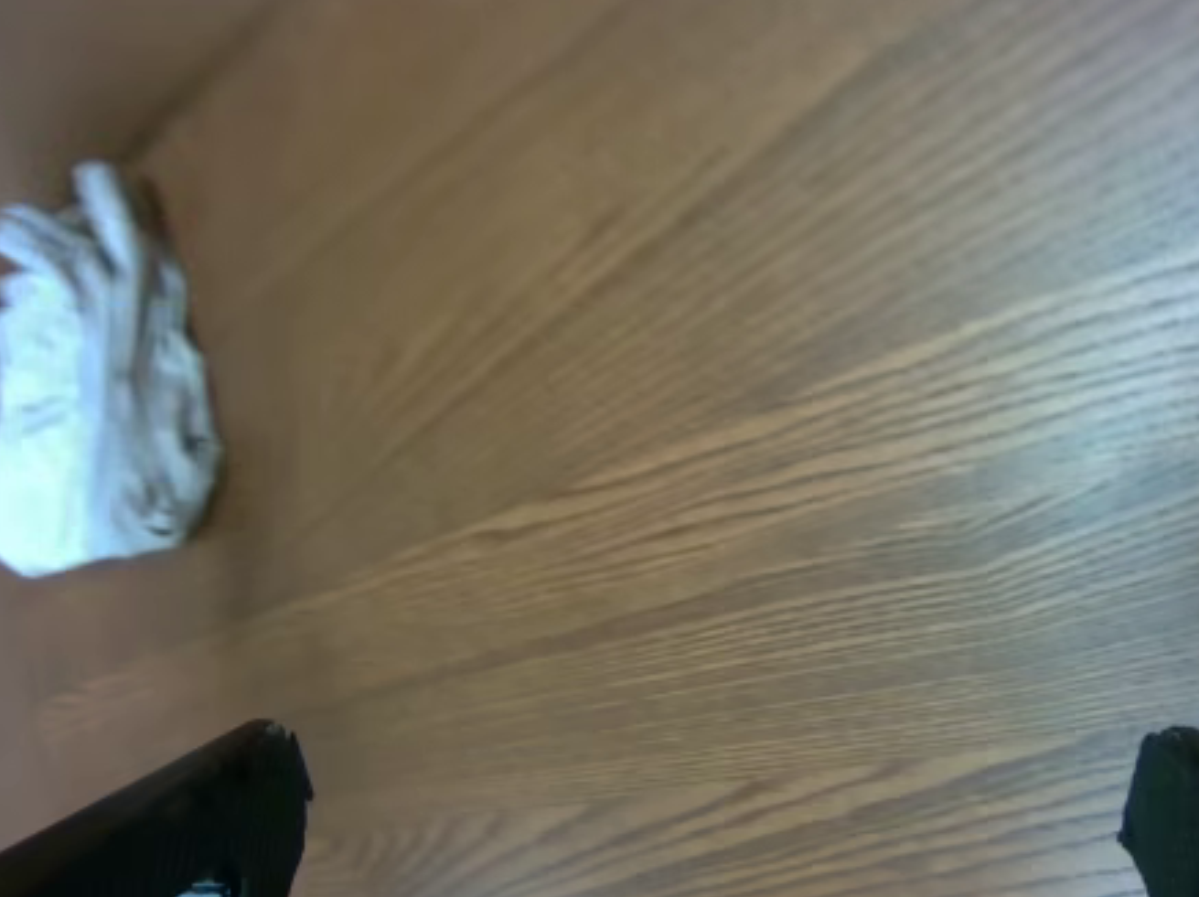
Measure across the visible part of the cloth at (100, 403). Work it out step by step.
Physical size ≈ 29.7 cm
Endpoints: (92, 163), (106, 557)
Apparent size = √((106 − 92)² + (557 − 163)²) = 394 px
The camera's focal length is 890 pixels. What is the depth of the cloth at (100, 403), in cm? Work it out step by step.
Depth = focal length × physical size / apparent size = 890 × 29.7 / 394 = 67.1 cm
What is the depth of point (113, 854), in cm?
6.6
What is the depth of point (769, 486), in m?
0.40
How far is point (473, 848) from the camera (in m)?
0.53
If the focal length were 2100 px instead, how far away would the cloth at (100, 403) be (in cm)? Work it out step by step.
Depth = focal length × physical size / apparent size = 2100 × 29.7 / 394 = 158.3 cm
